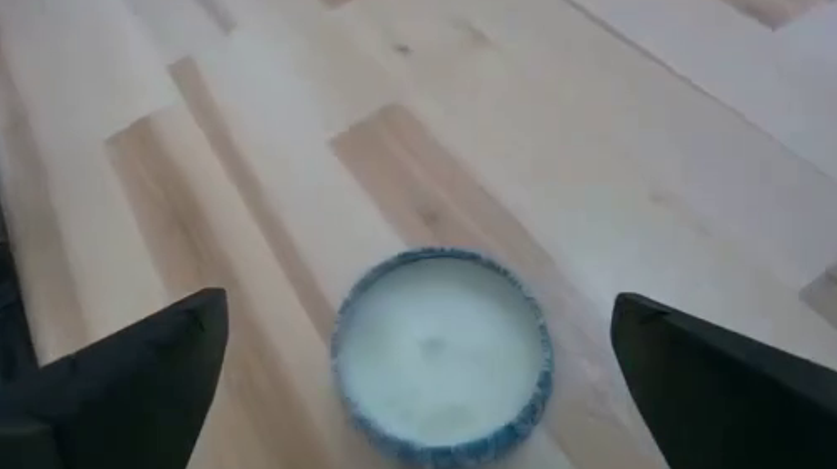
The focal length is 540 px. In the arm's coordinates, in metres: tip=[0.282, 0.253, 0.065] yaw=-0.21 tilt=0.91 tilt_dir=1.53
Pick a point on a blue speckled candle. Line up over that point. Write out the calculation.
Blue speckled candle: at (440, 342)
Going straight down, the gripper lands at: (455, 396)
Error right in the image ≈ -0.002 m
Error up in the image ≈ 0.010 m
Image right, in the arm's axes = (cos(yaw), sin(yaw)) = (cos(-0.21), sin(-0.21)) = (0.978, -0.208)
Image up, in the arm's axes = (-sin(yaw), cos(yaw)) = (0.208, 0.978)
Move = error right × image right + error up × image up = -0.002 × (0.978, -0.208) + 0.010 × (0.208, 0.978) = (0.000, 0.010) m
Target = tip + move = (0.282, 0.253) + (0.000, 0.010) = (0.282, 0.263) m
Distance to move = √(0.000² + 0.010²) = 0.010 m
Lined up before moving (within 0.02 m)? 0.010 < 0.02, so yes
